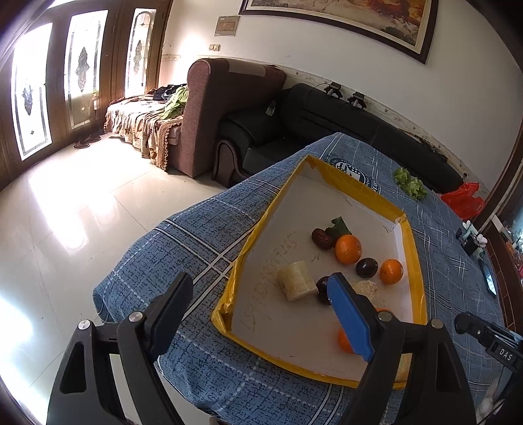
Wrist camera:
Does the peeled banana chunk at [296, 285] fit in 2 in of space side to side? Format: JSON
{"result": true}
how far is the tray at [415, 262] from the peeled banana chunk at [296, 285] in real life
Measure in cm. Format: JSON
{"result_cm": 21.1}
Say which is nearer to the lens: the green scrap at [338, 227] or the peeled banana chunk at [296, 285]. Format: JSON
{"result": "peeled banana chunk"}
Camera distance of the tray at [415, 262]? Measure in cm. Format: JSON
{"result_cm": 23.2}
